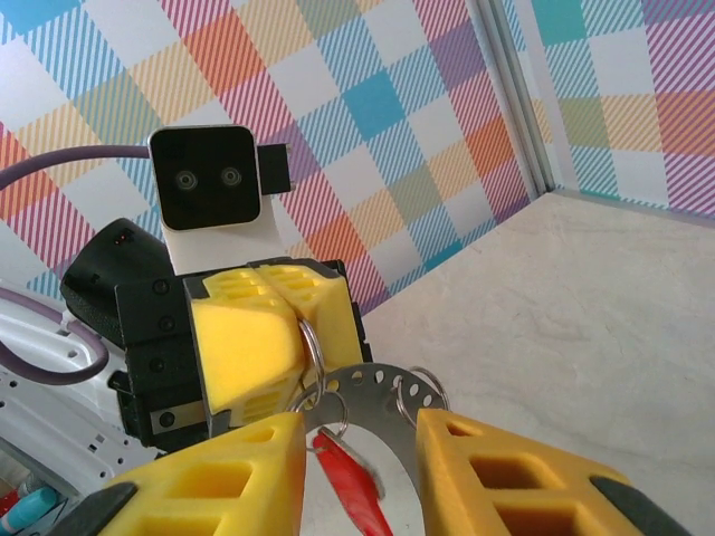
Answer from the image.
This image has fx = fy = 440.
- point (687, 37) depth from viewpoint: 51 cm
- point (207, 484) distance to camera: 7 cm
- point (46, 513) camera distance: 71 cm
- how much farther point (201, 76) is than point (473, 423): 55 cm
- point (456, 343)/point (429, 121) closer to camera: Point (456, 343)
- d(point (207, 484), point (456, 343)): 57 cm
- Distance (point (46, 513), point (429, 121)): 92 cm
